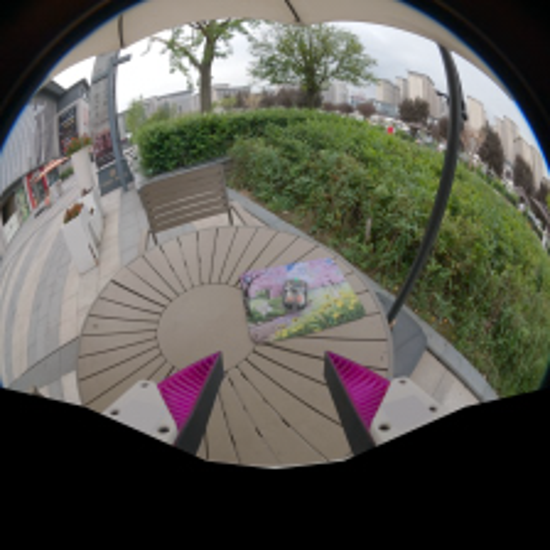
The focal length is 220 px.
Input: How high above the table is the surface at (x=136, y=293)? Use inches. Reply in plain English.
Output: Its height is 0.0 inches.
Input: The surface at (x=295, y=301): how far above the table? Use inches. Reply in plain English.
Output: It's 0.7 inches up.
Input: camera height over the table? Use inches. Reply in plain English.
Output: It's 15.8 inches up.
